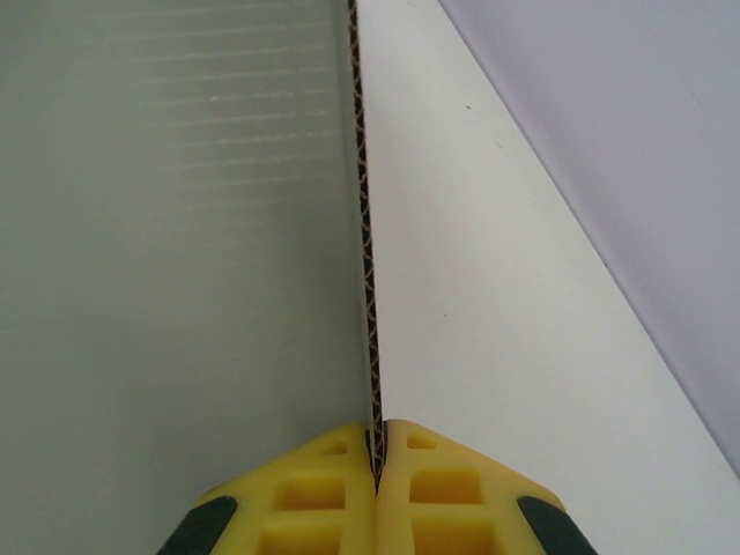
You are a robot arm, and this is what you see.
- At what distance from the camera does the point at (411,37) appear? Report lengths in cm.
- Roughly 39.9 cm
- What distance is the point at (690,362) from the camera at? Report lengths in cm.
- Roughly 42.2 cm
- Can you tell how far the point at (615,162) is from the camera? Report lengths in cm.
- Roughly 40.0 cm
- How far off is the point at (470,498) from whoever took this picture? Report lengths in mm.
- Roughly 68 mm
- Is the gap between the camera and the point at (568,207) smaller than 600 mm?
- Yes
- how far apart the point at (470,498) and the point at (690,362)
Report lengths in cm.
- Roughly 45.7 cm
